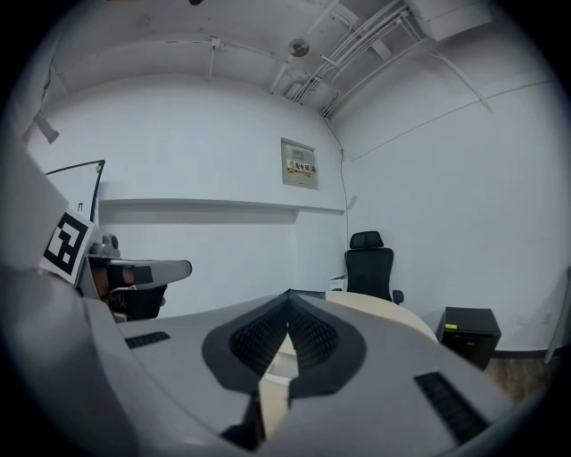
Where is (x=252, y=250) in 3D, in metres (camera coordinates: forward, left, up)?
(1.133, 0.302, -0.193)

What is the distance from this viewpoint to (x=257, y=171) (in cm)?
110.2

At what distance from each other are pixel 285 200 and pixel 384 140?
1.274 meters

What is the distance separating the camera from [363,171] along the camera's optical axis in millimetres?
1388

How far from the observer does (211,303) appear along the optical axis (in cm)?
90.4

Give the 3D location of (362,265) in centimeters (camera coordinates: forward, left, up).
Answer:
(126.8, -78.5, -39.0)

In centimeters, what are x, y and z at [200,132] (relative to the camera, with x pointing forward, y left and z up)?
(89.3, 74.3, 81.8)

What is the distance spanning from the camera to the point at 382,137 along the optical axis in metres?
1.128

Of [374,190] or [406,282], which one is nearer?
[406,282]

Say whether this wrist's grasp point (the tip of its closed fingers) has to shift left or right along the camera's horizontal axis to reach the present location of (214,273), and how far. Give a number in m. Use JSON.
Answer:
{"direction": "left", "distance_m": 0.564}

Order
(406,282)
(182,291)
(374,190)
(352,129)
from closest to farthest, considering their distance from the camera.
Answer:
(182,291), (406,282), (374,190), (352,129)

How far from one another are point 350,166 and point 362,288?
1451 mm

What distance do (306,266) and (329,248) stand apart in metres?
0.347

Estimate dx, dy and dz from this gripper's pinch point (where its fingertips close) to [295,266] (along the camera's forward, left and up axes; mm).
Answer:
(1213, -94, -333)

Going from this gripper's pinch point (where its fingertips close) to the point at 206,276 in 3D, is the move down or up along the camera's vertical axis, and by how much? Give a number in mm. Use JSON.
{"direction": "down", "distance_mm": 323}

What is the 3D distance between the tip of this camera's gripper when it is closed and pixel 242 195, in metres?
1.019

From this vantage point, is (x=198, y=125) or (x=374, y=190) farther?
(x=374, y=190)

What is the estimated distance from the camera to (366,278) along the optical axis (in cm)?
120.3

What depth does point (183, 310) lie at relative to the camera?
78.6 centimetres

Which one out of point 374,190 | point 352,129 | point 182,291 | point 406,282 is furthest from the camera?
point 352,129

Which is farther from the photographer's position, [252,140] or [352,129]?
[352,129]

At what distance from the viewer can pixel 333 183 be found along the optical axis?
1543 mm

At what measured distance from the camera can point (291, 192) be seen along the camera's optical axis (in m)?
1.235

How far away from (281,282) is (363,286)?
0.832m

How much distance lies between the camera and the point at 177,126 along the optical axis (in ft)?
2.606

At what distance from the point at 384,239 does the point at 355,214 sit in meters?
0.445

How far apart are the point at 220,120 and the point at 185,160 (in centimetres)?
53.0
